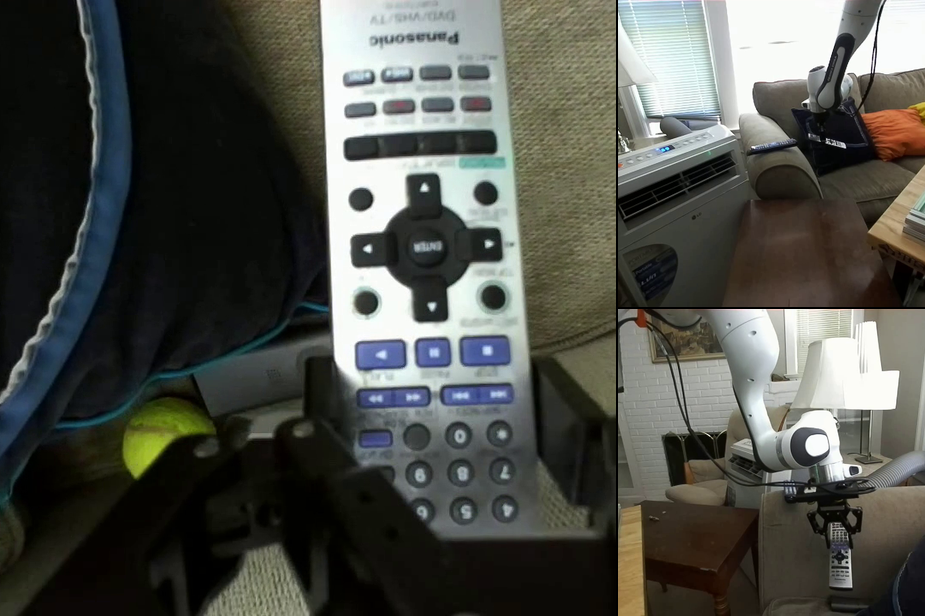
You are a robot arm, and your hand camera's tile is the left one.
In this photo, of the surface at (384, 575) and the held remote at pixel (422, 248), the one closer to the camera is the surface at (384, 575).
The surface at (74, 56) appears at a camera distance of 234 millimeters.
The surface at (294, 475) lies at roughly 110 millimeters from the camera.
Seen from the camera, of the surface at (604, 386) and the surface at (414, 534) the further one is the surface at (604, 386).
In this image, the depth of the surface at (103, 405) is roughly 284 millimeters.
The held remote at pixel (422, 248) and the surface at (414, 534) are 96 millimeters apart.
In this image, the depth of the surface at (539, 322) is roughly 378 millimeters.
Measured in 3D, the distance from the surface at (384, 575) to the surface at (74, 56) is 223 millimeters.
